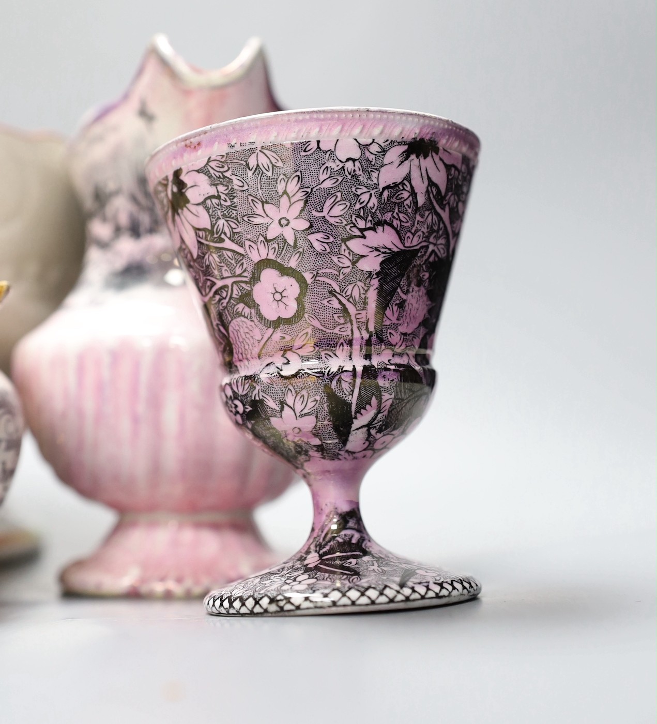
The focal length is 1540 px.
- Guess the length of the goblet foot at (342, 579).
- I make the goblet foot at (342, 579) about 6.5cm.
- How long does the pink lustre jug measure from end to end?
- My estimate is 16.4cm.
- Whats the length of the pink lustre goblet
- Around 12.0cm long.
